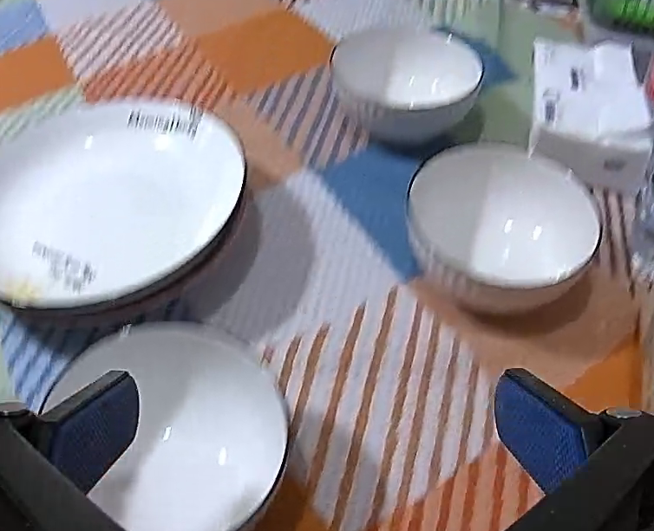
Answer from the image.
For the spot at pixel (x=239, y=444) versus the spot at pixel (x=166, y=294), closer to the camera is the spot at pixel (x=239, y=444).
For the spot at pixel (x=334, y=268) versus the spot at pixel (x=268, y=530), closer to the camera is the spot at pixel (x=268, y=530).
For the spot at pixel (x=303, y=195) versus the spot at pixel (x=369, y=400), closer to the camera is the spot at pixel (x=369, y=400).
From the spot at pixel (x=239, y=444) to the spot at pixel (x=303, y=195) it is 21.8cm.
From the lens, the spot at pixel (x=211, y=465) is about 29.1cm away.
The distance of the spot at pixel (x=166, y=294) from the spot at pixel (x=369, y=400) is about 12.6cm.
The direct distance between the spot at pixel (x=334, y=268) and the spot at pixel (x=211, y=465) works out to 16.5cm.
